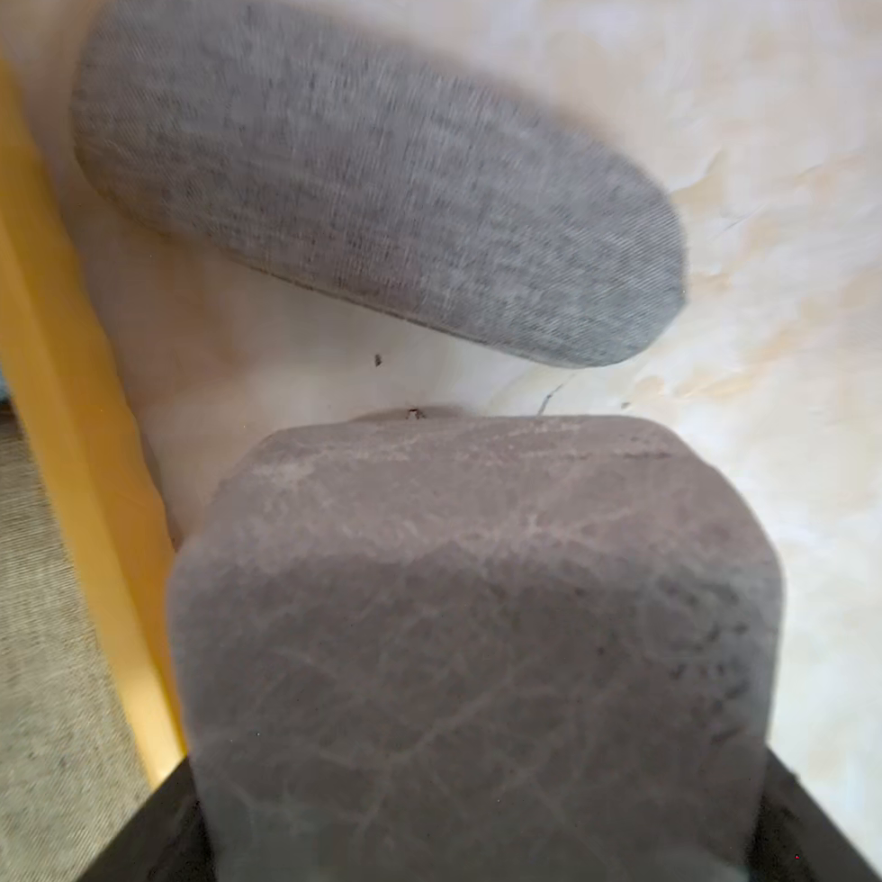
Operator: What is the longest measurement of the oval grey case at pixel 279,136 (cm)?
Robot: about 15.5 centimetres
